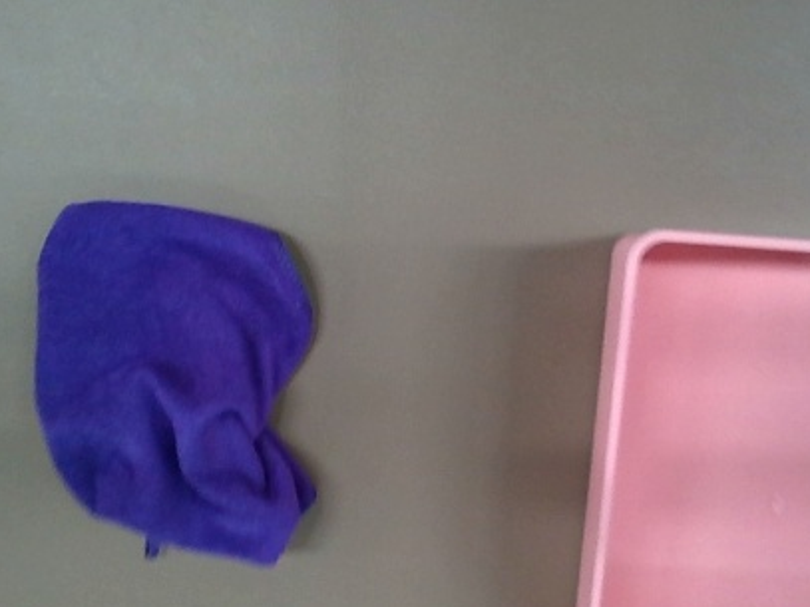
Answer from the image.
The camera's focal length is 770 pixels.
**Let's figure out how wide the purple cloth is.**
13cm

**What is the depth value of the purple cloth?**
42cm

